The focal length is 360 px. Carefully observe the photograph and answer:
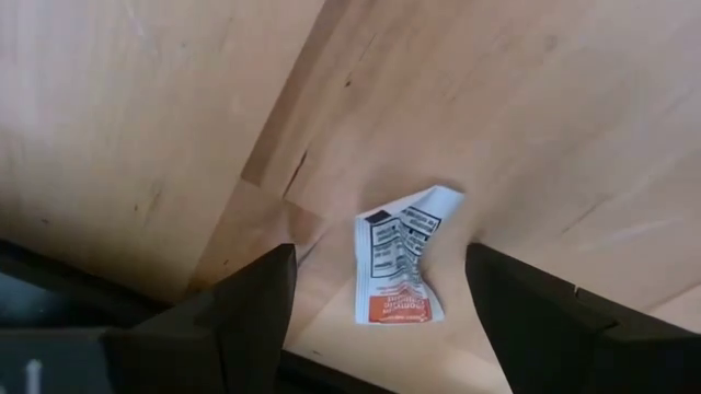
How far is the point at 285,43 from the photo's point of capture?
0.255 ft

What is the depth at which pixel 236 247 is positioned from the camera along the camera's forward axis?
114 mm

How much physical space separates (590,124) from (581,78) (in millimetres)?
12

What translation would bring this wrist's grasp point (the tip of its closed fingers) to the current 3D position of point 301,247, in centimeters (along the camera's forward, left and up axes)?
(0.3, 2.7, 0.4)

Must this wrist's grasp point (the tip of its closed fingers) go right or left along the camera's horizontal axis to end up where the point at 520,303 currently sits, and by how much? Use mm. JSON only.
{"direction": "right", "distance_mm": 27}

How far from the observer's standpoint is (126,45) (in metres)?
0.080

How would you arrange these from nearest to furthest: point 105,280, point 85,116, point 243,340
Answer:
point 243,340
point 85,116
point 105,280

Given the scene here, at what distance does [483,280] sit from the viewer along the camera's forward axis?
0.096 meters

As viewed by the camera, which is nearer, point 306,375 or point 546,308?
point 546,308

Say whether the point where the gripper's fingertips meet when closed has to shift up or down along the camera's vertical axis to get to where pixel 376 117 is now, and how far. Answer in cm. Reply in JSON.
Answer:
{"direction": "up", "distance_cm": 3.9}

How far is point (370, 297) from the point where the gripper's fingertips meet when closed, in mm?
16

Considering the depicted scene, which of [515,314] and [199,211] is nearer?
[515,314]

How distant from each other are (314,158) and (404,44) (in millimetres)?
35

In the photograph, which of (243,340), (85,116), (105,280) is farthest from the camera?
(105,280)

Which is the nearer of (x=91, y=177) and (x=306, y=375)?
(x=91, y=177)

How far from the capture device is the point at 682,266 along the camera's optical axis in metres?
0.107

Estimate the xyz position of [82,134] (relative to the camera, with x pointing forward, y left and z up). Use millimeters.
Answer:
(94, 73, 18)

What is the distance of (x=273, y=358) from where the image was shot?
0.085 m

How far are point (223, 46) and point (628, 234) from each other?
4.70 inches

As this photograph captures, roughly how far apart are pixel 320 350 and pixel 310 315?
2.2 cm

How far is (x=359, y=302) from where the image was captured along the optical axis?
4.70 inches

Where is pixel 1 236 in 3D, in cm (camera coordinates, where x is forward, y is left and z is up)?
(11.7, 11.7, -1.2)

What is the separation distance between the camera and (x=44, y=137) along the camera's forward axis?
95 mm

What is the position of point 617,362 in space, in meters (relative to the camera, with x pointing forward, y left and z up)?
(0.054, -0.041, -0.025)

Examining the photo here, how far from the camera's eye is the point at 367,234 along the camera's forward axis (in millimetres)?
106

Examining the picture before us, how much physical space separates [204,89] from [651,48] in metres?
0.099

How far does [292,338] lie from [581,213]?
0.111m
